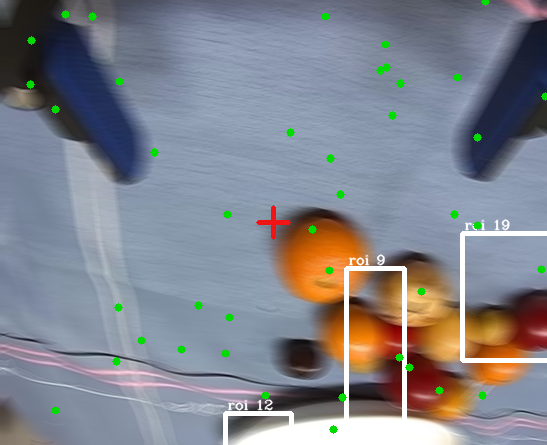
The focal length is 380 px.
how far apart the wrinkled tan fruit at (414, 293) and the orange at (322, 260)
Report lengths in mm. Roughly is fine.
about 58 mm

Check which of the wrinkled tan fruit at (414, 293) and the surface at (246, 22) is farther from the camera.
the wrinkled tan fruit at (414, 293)

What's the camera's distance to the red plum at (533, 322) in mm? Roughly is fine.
about 200 mm

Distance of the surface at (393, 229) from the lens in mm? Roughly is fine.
about 197 mm

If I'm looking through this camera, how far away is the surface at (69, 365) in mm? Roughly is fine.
about 292 mm

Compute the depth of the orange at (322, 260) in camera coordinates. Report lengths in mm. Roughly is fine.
about 179 mm

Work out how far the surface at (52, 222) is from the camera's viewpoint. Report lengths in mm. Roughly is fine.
about 203 mm

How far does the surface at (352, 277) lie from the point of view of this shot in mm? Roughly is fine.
about 185 mm

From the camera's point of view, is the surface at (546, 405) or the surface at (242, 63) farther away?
the surface at (546, 405)

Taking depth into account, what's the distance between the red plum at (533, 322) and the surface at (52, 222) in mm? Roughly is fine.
about 308 mm

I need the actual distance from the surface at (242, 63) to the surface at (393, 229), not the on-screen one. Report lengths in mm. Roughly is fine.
about 114 mm

